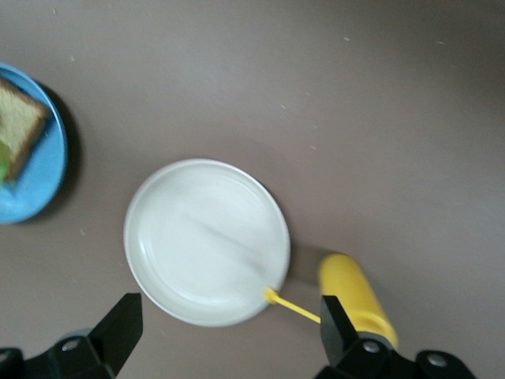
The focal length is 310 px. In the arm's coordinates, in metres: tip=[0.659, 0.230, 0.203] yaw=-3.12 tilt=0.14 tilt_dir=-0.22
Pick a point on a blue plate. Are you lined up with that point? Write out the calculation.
Blue plate: at (24, 197)
Spot straight below the gripper: (266, 228)
Error right in the picture ≈ -0.317 m
Error up in the picture ≈ 0.035 m
Picture right, in the arm's axes = (cos(yaw), sin(yaw)) = (cos(-3.12), sin(-3.12)) = (-1.000, -0.022)
Picture up, in the arm's axes = (-sin(yaw), cos(yaw)) = (0.022, -1.000)
Move = error right * picture right + error up * picture up = -0.317 * (-1.000, -0.022) + 0.035 * (0.022, -1.000) = (0.318, -0.028) m
Goal = tip + move = (0.659, 0.230) + (0.318, -0.028) = (0.977, 0.202) m
Length of the move = sqrt(0.318^2 + (-0.028)^2) = 0.319 m
Lined up (within 0.02 m)? 0.319 >= 0.02, so no
